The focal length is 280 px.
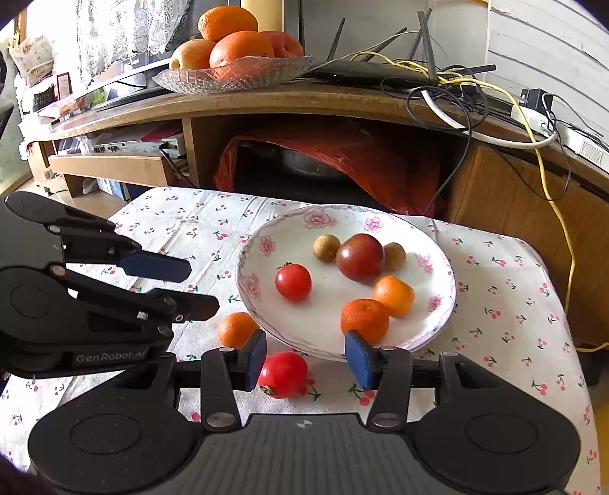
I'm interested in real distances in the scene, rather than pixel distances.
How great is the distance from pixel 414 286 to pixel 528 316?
12.8cm

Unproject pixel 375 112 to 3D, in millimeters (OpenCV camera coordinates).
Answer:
(75, -169, 269)

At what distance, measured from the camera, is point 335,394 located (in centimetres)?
17.5

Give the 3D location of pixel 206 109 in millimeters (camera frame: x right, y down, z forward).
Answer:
(-130, -203, 306)

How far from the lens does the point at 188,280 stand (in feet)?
0.81

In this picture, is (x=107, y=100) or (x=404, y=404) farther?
(x=107, y=100)

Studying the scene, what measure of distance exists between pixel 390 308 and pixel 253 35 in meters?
0.34

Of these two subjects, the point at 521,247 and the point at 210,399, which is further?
the point at 521,247

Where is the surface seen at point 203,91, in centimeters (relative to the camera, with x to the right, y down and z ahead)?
(-13.7, -23.2, 30.1)

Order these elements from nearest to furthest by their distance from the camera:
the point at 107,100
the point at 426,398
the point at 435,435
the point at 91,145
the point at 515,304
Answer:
the point at 435,435, the point at 426,398, the point at 515,304, the point at 91,145, the point at 107,100

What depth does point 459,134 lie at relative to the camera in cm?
24.0

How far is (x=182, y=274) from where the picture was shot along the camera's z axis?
19.2 cm

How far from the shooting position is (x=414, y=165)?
0.44m

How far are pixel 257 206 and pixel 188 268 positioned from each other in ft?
0.52

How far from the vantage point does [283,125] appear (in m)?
0.42

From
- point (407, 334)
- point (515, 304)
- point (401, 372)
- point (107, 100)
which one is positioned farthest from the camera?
point (107, 100)

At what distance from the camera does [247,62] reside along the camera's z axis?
246 millimetres

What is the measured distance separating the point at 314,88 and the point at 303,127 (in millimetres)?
115

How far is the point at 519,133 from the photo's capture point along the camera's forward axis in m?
0.22

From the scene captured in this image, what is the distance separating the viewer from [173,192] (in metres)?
0.36

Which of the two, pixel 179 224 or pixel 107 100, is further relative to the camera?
pixel 107 100

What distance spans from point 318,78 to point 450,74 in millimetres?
224

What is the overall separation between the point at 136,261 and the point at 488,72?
667 millimetres
